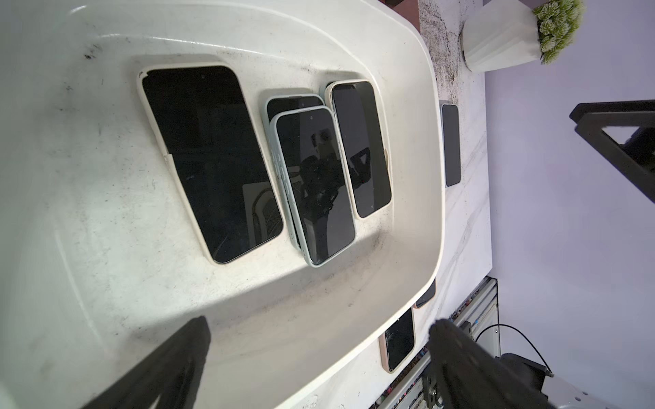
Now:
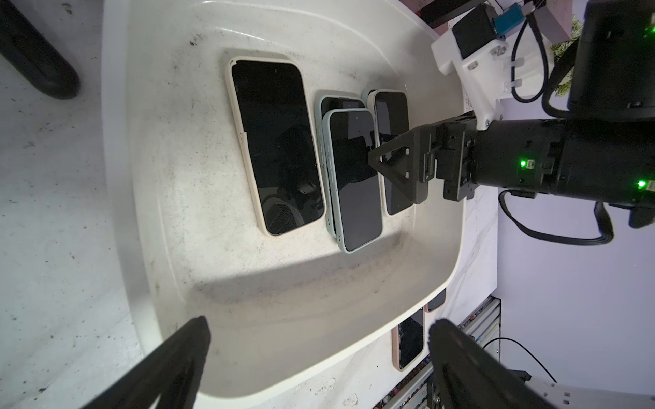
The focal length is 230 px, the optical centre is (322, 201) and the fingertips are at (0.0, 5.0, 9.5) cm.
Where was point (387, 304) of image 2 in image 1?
[364, 316]
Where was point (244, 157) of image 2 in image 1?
[175, 181]
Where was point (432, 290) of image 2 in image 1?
[415, 292]
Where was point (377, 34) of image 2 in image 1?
[323, 20]
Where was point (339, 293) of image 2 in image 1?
[309, 312]
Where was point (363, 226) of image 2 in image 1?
[332, 234]
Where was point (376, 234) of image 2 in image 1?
[349, 240]
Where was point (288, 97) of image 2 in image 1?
[222, 106]
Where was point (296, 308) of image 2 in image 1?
[258, 337]
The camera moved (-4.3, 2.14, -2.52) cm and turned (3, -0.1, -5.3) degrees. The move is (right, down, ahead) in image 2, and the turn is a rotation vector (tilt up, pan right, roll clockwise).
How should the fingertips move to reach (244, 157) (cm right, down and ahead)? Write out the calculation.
In image 1: (175, 181)
Lens distortion: small
Without the rotation = (175, 181) rotated by (-3, 0.1, 5.3) degrees = (178, 180)
Shift in x = 178 − 244 = -66 px
Pixels from centre = 178 − 322 = -144 px
Depth = (focal length × move right − pixels from centre × move ahead) ÷ shift = (230 × (-4.3) − (-144) × (-2.52)) ÷ (-66) = (-989 − 362.88) ÷ (-66) = -1351.88 ÷ (-66) = 20.5 cm
Right of the camera ≈ -7.0 cm
Down from the camera ≈ -3.7 cm
Offset = (right, down, depth) − fingertips = (-7.0, -3.7, 20.5) − (0.0, 5.0, 9.5) = (-7.0, -8.7, 11.0) cm
Between the fingers? no
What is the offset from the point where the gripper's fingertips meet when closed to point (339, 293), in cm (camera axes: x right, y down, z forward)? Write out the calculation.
In image 1: (309, 312)
Lens distortion: small
Without the rotation = (309, 312) rotated by (-3, 0.1, 5.3) degrees = (298, 325)
Shift in x = 298 − 339 = -41 px
Pixels from centre = 298 − 322 = -24 px
Depth = (focal length × move right − pixels from centre × move ahead) ÷ shift = (230 × (-4.3) − (-24) × (-2.52)) ÷ (-41) = (-989 − 60.48) ÷ (-41) = -1049.48 ÷ (-41) = 25.6 cm
Right of the camera ≈ 1.9 cm
Down from the camera ≈ 9.6 cm
Offset = (right, down, depth) − fingertips = (1.9, 9.6, 25.6) − (0.0, 5.0, 9.5) = (1.9, 4.6, 16.1) cm
Between the fingers? no
